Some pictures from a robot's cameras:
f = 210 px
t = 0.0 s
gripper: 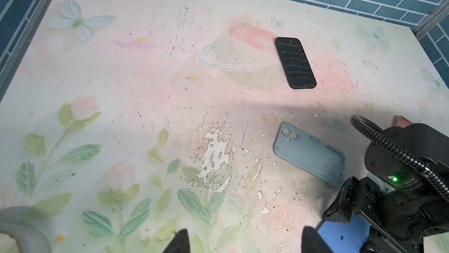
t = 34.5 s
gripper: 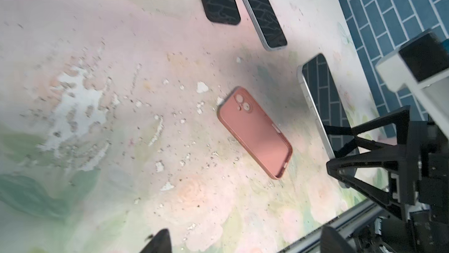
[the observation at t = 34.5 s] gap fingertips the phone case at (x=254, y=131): 26 cm.
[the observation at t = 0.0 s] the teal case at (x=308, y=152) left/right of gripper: Right.
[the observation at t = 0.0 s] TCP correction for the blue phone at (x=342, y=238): Right by 17 cm / down by 25 cm.
